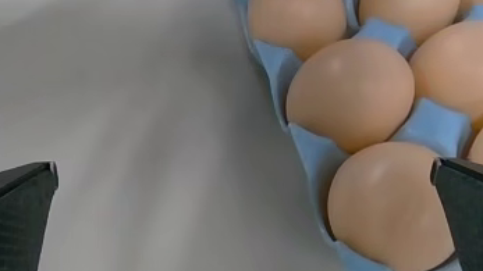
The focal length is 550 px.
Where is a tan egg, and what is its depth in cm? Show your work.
Location: (348, 97)
Endpoints: (302, 64), (404, 118)
Size in pixels = √((404 − 302)² + (118 − 64)²) = 115 px
Real size ≈ 4.3 cm
Depth = focal length × real size / size in pixels = 550 × 4.3 / 115 = 20.6 cm
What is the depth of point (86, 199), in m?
0.21
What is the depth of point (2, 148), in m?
0.23
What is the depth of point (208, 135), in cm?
23.6
